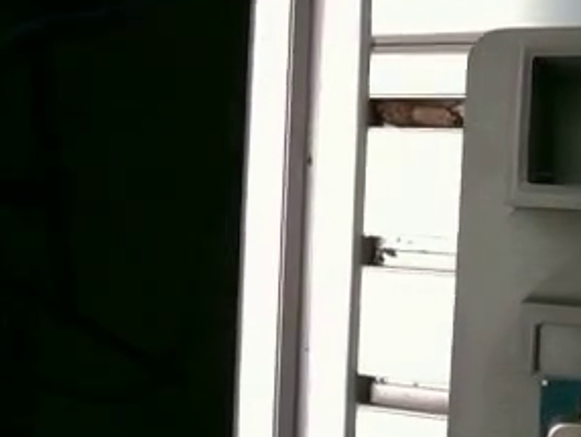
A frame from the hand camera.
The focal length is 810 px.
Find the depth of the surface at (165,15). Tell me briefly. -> Roughly 110.5 centimeters.
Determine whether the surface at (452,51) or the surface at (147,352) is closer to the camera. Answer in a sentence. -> It's the surface at (452,51).
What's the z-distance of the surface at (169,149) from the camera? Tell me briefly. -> Around 110.6 centimeters.
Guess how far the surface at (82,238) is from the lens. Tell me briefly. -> Maybe 115.8 centimeters.
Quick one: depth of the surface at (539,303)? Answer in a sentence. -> It's 17.1 centimeters away.
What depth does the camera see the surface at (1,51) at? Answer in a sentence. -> The surface at (1,51) sits about 119.8 centimeters away.
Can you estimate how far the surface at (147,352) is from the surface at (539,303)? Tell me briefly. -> Roughly 99.9 centimeters.
